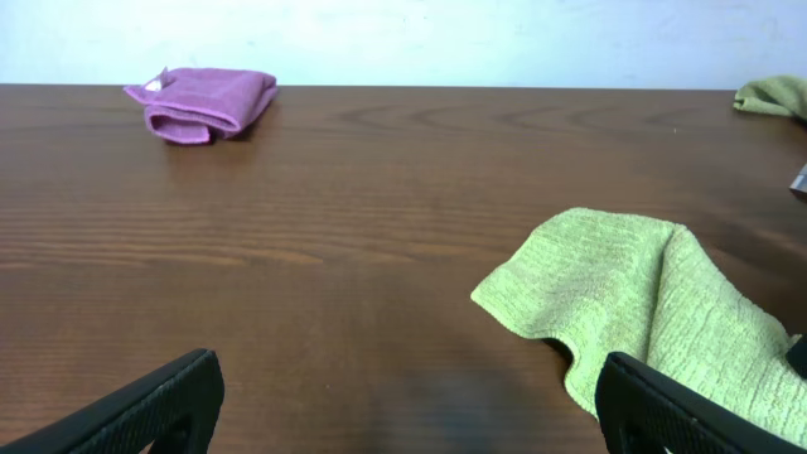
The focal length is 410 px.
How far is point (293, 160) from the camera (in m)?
0.43
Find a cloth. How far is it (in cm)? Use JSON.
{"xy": [199, 100], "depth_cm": 43.8}
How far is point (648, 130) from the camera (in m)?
0.51
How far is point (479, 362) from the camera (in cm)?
26.0
